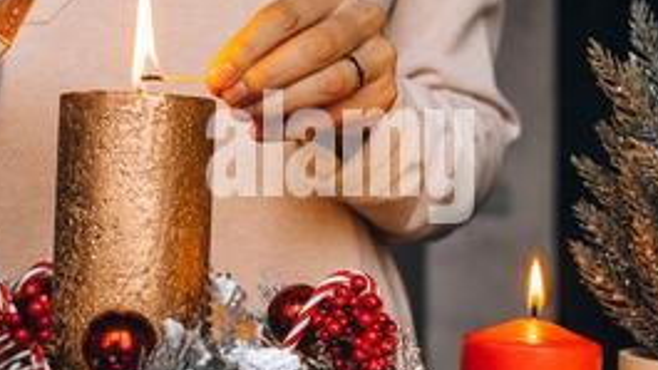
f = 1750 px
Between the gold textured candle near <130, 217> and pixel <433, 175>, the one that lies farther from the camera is pixel <433, 175>.
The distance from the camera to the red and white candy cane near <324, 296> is 889 millimetres.
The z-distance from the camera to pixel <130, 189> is 826 millimetres.
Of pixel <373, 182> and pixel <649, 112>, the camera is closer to pixel <649, 112>.
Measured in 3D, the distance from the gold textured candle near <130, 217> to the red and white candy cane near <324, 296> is 118 millimetres.
